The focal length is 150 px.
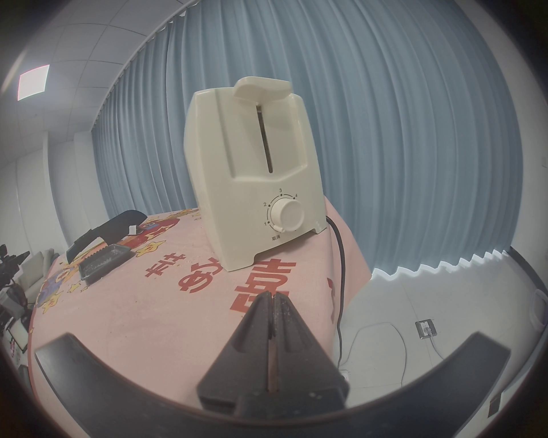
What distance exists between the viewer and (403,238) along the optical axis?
80.2cm

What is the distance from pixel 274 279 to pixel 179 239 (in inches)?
8.28

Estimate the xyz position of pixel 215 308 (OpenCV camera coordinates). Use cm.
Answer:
(-4.3, 6.6, 9.4)

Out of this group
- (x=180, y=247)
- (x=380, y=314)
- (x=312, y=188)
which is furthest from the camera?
(x=380, y=314)

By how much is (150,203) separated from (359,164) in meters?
2.06

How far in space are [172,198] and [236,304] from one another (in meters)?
1.51

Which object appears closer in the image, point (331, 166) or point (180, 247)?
point (180, 247)

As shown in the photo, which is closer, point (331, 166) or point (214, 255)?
point (214, 255)

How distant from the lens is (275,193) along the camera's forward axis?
5.06 inches

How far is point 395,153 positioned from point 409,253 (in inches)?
27.68

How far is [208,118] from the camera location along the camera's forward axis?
9.5 cm

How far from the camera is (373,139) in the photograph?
65.3 centimetres

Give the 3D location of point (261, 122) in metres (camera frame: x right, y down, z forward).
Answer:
(-0.011, -0.088, 0.121)

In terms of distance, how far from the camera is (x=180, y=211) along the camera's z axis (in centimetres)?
56.2

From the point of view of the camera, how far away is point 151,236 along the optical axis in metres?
0.29

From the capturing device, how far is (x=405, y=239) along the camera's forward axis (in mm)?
800

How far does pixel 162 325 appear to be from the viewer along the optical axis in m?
0.08

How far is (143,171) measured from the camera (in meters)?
1.29

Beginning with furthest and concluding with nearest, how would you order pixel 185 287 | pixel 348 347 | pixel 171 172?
pixel 171 172 → pixel 348 347 → pixel 185 287

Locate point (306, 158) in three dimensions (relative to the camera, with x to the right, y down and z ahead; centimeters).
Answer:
(3.3, -6.1, 14.3)

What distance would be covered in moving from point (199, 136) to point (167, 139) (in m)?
1.41

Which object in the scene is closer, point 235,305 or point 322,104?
point 235,305

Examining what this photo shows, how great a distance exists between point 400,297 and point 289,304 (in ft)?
3.75
